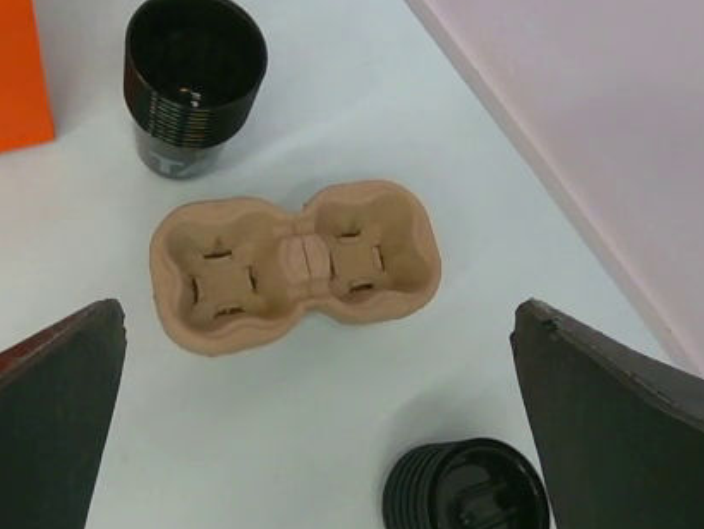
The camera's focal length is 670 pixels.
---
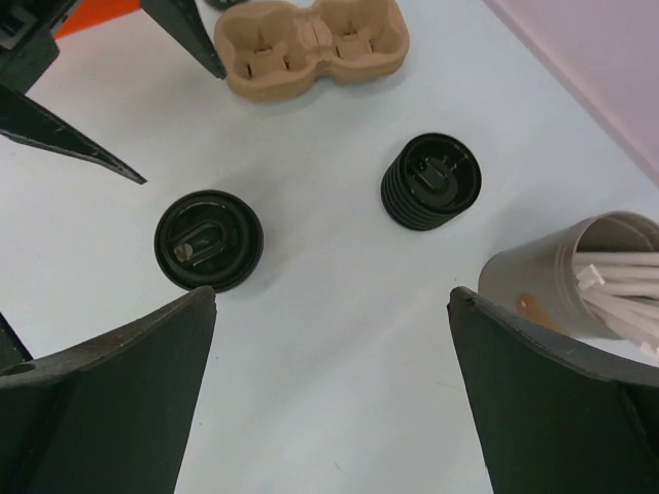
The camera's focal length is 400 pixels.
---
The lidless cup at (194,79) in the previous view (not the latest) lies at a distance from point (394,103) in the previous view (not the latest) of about 0.206 m.
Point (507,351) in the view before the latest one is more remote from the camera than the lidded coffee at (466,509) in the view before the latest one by 0.126 m.
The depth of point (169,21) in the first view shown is 0.438 m.
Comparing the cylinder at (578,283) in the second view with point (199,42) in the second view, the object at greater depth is the cylinder at (578,283) in the second view.
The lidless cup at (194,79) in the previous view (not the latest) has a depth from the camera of 0.493 m.
